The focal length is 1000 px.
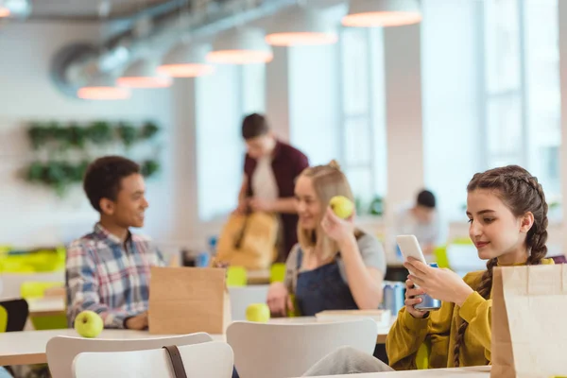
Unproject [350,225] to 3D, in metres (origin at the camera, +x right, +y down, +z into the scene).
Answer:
(0.28, 0.15, 4.19)

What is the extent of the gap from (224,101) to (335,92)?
2.99m

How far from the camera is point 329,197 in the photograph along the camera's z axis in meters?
4.43

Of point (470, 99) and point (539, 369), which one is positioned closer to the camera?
point (539, 369)

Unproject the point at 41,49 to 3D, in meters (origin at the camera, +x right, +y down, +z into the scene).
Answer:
(-3.47, -1.99, 14.25)

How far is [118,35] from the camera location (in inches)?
536

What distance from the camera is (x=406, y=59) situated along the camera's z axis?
387 inches

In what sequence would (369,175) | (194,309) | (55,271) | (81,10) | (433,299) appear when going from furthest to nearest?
(81,10) → (369,175) → (55,271) → (194,309) → (433,299)

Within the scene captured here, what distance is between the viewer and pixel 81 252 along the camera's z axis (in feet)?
13.5

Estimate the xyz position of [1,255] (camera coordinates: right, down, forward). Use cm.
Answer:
(-246, 58, 870)

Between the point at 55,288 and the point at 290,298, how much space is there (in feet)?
5.32

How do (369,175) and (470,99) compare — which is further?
(369,175)

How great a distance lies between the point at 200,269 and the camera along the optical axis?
3572 millimetres

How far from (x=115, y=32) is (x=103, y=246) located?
35.9ft

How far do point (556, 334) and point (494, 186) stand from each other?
27.0 inches

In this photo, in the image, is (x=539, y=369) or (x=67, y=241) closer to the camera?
(x=539, y=369)

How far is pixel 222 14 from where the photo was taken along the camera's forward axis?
11.1 meters

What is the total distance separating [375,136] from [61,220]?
5236 millimetres

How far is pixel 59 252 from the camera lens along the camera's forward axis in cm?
817

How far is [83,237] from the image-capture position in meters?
4.23

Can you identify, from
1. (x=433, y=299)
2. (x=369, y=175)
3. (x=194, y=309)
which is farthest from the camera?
(x=369, y=175)

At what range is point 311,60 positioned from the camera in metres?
12.2

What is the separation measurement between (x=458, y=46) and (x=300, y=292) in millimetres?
6028
